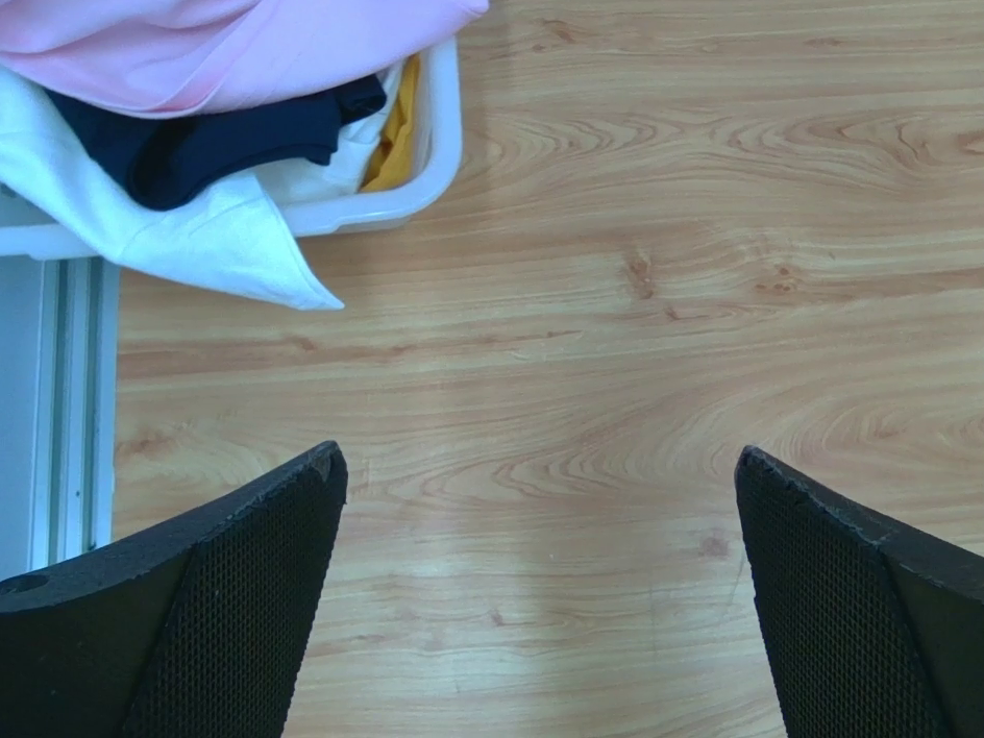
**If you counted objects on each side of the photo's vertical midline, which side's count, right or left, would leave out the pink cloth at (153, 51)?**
right

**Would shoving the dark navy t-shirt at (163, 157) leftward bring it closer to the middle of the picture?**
no

